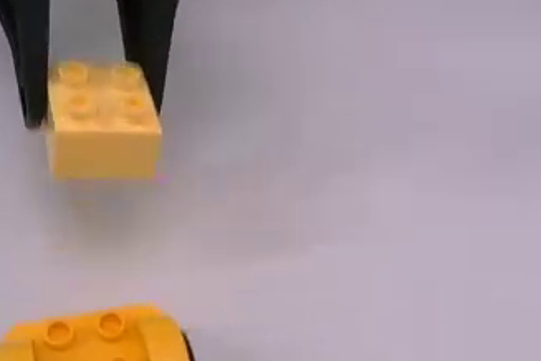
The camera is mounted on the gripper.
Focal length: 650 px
Measured across, the pale yellow block near (106, 158) comes to 32 millimeters.
From the lens, the pale yellow block near (106, 158) is about 191 millimeters away.
